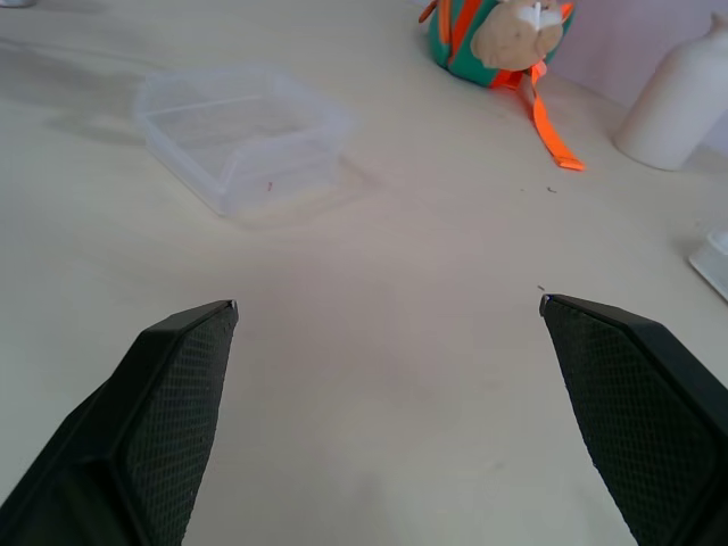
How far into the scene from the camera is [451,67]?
0.556 m

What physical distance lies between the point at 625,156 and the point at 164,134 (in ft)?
1.568

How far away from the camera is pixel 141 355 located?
0.228ft

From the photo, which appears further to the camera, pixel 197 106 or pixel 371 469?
pixel 197 106

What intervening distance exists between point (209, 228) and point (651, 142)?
0.488m

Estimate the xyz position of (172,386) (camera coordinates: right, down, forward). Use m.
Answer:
(-0.028, 0.018, 0.068)

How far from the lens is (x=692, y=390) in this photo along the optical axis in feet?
0.201

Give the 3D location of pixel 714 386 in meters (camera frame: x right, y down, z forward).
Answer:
(0.050, 0.016, 0.062)

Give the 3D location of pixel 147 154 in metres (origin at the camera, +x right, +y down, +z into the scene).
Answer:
(-0.138, -0.077, 0.297)

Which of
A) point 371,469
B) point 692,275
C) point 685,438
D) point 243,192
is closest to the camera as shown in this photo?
point 685,438

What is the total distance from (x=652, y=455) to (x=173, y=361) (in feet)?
0.241

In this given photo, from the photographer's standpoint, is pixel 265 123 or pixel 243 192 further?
pixel 265 123

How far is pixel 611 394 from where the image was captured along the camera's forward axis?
7.6cm

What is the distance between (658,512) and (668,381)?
19mm

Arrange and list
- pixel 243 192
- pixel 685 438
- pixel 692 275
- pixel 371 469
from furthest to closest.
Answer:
pixel 692 275
pixel 243 192
pixel 371 469
pixel 685 438

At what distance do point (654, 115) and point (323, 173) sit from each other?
404 millimetres

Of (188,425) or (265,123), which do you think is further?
(265,123)

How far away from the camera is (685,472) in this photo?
6.0 cm

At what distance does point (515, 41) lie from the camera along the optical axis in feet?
1.527

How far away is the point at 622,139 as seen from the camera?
1.693 ft

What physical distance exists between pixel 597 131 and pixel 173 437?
601mm

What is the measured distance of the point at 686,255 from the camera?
1.183 feet

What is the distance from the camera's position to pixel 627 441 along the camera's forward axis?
0.072 m
